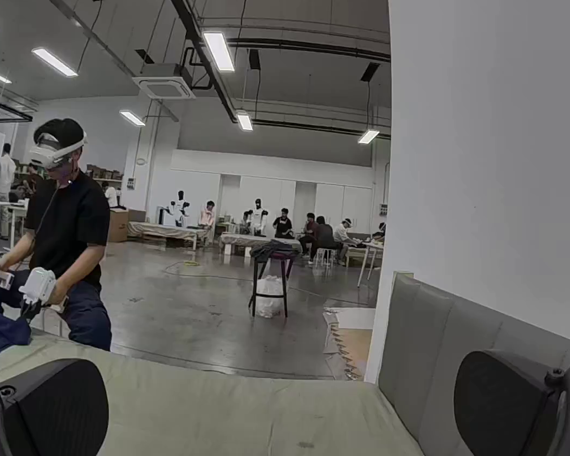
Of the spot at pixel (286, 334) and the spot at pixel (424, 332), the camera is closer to the spot at pixel (424, 332).
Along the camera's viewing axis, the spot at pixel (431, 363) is 53.9 cm out.
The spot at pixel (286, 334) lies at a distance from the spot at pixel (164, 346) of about 105.4 cm.
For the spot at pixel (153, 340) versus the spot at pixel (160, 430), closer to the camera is the spot at pixel (160, 430).
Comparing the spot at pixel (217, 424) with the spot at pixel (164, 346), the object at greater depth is the spot at pixel (164, 346).
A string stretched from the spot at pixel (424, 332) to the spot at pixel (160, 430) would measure 61.7 cm.
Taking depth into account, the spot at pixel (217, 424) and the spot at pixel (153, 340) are 175.4 cm apart.
